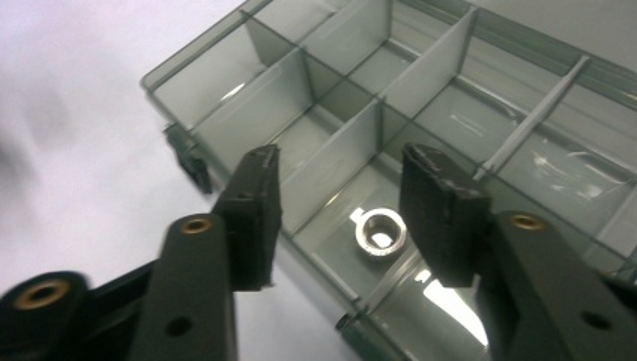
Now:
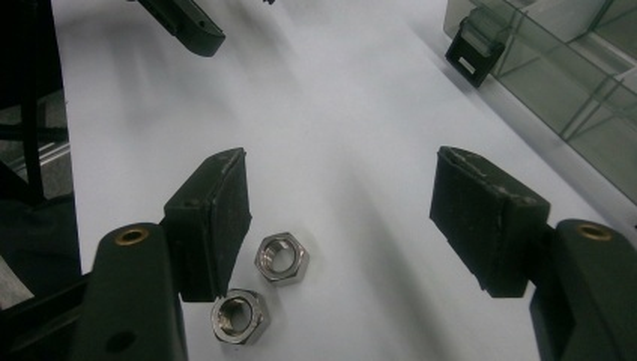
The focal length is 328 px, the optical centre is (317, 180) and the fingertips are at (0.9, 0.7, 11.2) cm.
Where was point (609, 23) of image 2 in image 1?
[325, 95]
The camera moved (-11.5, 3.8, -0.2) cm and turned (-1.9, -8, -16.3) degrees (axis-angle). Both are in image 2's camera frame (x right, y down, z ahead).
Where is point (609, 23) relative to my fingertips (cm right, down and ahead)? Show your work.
Match in image 1: (325, 95)
Lens distortion: small
Without the rotation = (325, 95) rotated by (1.9, 8, 16.3) degrees = (397, 94)
Shift in x = 397 − 609 = -212 px
Pixels from centre = 397 − 317 = 80 px
Depth = (focal length × move right − pixels from centre × move ahead) / shift = (328 × (-11.5) − 80 × (-0.2)) / (-212) = (-3772 − (-16)) / (-212) = -3756 / (-212) = 17.7 cm
Right of the camera = (x − centre x) × depth / focal length = (609 − 317) × 17.7 / 328 = 15.8 cm
Down from the camera = (y − centre y) × depth / focal length = (23 − 180) × 17.7 / 328 = -8.5 cm
Offset = (right, down, depth) − fingertips = (15.8, -8.5, 17.7) − (0.9, 0.7, 11.2) = (14.9, -9.2, 6.5) cm
If I closed now, would that point be between the fingertips? no
